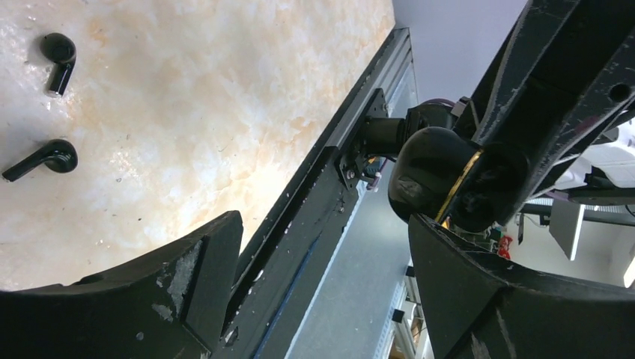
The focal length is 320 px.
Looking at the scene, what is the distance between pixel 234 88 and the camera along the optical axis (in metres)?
0.284

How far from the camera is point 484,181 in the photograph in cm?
14.2

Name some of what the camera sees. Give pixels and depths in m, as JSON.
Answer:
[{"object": "table", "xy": [225, 90], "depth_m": 0.275}, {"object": "case", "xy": [430, 176], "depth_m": 0.136}]

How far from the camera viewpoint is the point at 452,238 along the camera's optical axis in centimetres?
11.4

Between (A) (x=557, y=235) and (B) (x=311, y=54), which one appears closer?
(B) (x=311, y=54)

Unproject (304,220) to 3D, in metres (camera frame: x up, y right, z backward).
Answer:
(-0.051, -0.023, -0.403)

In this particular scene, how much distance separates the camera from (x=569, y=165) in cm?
18.7

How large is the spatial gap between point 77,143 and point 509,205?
0.231 m

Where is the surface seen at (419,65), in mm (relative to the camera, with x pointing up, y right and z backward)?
(261, 222, -738)

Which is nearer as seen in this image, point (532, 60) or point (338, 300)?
point (532, 60)

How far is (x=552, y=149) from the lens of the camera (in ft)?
0.486

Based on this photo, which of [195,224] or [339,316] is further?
[339,316]

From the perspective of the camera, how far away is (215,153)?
273 millimetres

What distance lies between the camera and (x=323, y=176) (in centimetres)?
43.0

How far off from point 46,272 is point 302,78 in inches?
11.37

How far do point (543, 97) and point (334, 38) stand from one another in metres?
0.318

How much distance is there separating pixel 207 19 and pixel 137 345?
25.1cm

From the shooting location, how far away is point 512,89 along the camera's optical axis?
16.1cm
